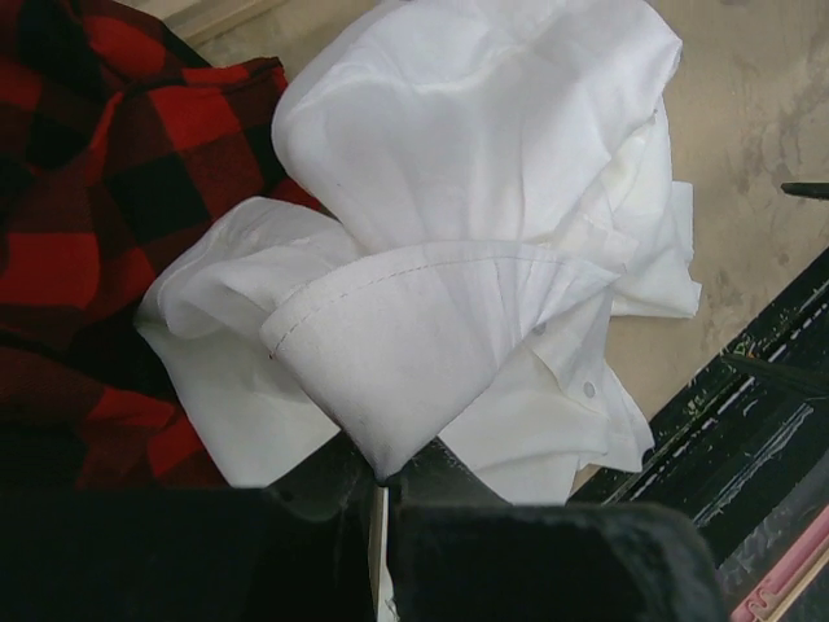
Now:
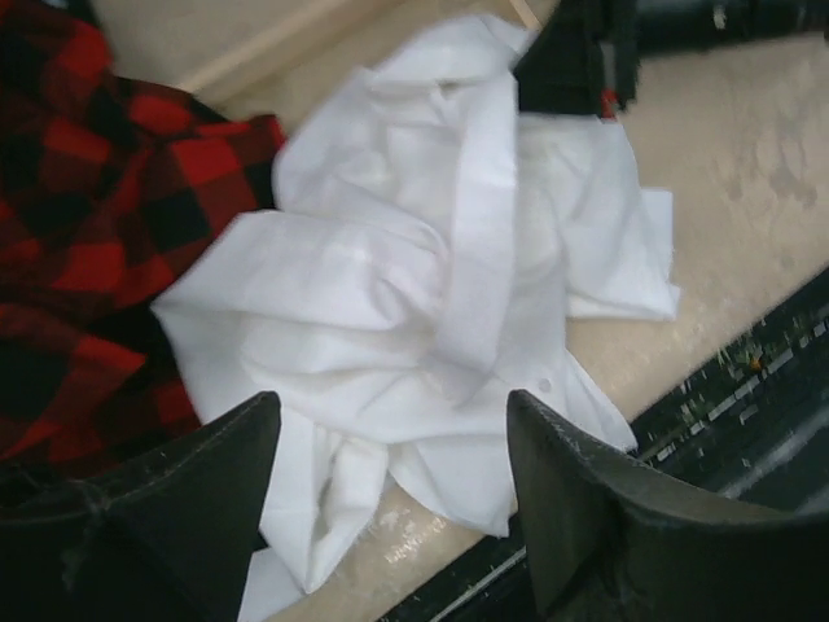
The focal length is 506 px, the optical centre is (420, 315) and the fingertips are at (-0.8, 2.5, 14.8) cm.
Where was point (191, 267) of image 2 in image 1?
[177, 261]
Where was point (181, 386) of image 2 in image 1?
[190, 426]
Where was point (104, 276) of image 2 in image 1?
[76, 282]
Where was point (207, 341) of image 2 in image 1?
[214, 366]
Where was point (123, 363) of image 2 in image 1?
[150, 419]
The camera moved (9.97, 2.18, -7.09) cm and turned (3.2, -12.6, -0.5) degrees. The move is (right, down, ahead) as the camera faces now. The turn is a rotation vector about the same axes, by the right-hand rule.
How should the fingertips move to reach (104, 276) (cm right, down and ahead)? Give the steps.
Same point in image 1: (76, 282)
Lens distortion: small
Corrected for the turn = (76, 282) rotated by (-3.2, 12.6, 0.5) degrees = (220, 310)
Disparity in x = 220 − 104 = 116 px
Pixels from centre = 220 − 420 = -200 px
Depth = (focal length × move right − pixels from centre × move ahead) / disparity = (506 × 9.97 − (-200) × (-7.09)) / 116 = (5044.82 − 1418) / 116 = 3626.82 / 116 = 31.3 cm
Right of the camera ≈ -19.9 cm
Down from the camera ≈ -2.4 cm
Offset = (right, down, depth) − fingertips = (-19.9, -2.4, 31.3) − (-0.8, 2.5, 14.8) = (-19.1, -4.9, 16.5) cm
Is that point where the fingertips would close? no
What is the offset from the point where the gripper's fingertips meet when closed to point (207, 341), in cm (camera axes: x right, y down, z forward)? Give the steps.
Same point in image 1: (214, 366)
Lens distortion: small
Corrected for the turn = (214, 366) rotated by (-3.2, 12.6, 0.5) degrees = (333, 390)
Disparity in x = 333 − 207 = 126 px
Pixels from centre = 333 − 420 = -87 px
Depth = (focal length × move right − pixels from centre × move ahead) / disparity = (506 × 9.97 − (-87) × (-7.09)) / 126 = (5044.82 − 616.83) / 126 = 4427.99 / 126 = 35.1 cm
Right of the camera = (x − centre x) × depth / focal length = (207 − 420) × 35.1 / 506 = -14.8 cm
Down from the camera = (y − centre y) × depth / focal length = (341 − 315) × 35.1 / 506 = 1.8 cm
Offset = (right, down, depth) − fingertips = (-14.8, 1.8, 35.1) − (-0.8, 2.5, 14.8) = (-14.0, -0.7, 20.3) cm
Is that point where the fingertips would close? no
